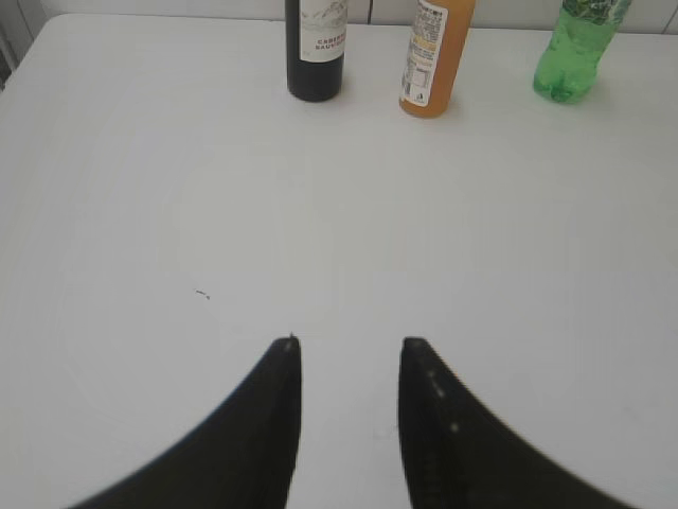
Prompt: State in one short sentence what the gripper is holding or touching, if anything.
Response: The gripper isn't holding or touching anything.

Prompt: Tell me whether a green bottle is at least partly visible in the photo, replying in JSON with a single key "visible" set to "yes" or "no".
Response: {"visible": "yes"}

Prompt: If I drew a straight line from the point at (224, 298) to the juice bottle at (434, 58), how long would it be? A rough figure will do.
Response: 287 mm.

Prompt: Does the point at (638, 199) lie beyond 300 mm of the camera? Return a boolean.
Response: True

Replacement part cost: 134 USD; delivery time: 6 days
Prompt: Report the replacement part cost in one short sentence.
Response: The replacement part costs 134 USD.

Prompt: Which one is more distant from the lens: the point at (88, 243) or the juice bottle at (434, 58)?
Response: The juice bottle at (434, 58).

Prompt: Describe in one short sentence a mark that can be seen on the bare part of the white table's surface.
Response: There is a short, thin dark mark on the left side of the table.

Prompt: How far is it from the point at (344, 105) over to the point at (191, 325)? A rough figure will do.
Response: 285 mm.

